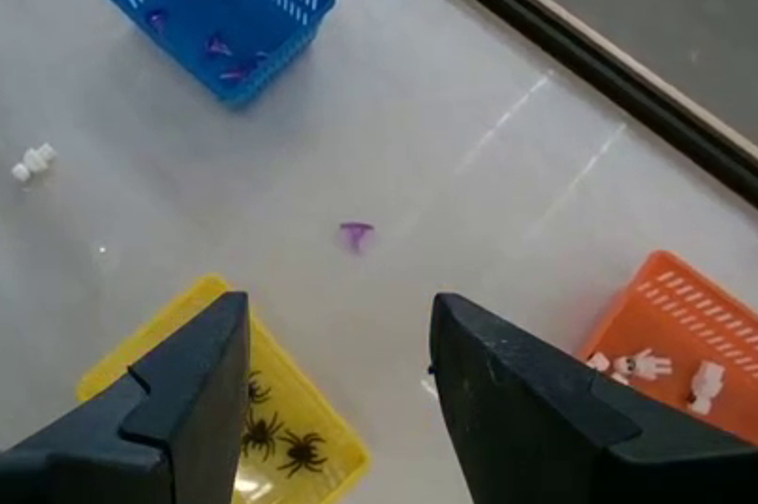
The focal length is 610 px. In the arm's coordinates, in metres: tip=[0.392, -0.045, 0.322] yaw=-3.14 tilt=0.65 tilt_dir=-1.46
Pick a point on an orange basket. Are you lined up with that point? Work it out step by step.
Orange basket: at (726, 350)
Where the gripper would land if lowered straight down: (353, 383)
Offset right in the image ≈ 0.250 m
Offset up in the image ≈ 0.021 m
Image right, in the arm's axes = (cos(yaw), sin(yaw)) = (cos(-3.14), sin(-3.14)) = (-1.000, -0.002)
Image up, in the arm's axes = (-sin(yaw), cos(yaw)) = (0.002, -1.000)
Move = offset right × image right + offset up × image up = 0.250 × (-1.000, -0.002) + 0.021 × (0.002, -1.000) = (-0.250, -0.022) m
Target = tip + move = (0.392, -0.045) + (-0.250, -0.022) = (0.142, -0.067) m
Distance to move = √((-0.250)² + (-0.022)²) = 0.251 m
Lined up (within 0.02 m)? 0.251 ≥ 0.02, so no
